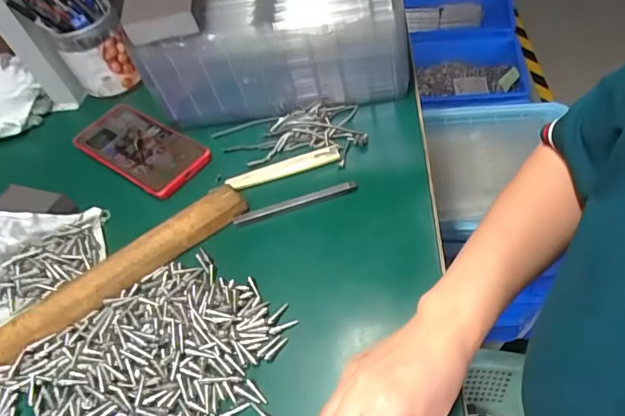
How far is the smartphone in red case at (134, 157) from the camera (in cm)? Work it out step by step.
Endpoints: (94, 121), (189, 179)
Real span ≈ 12.6 cm
Span in the image = sqrt((189 - 94)^2 + (179 - 121)^2) = 111 px
Focal length ≈ 470 px
Depth = focal length * real span / span in the image = 470 * 12.6 / 111 = 53.4 cm
